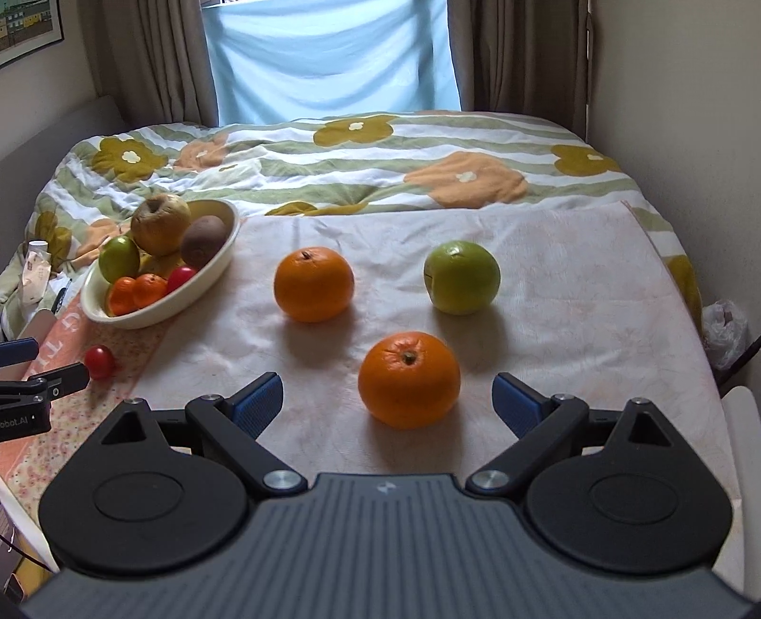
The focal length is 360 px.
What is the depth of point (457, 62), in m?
1.187
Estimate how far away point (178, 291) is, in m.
0.255
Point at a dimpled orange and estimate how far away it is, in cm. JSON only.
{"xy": [408, 378], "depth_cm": 17.9}
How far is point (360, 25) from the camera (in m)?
1.188
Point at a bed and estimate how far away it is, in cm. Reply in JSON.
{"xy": [570, 266], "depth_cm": 28.5}
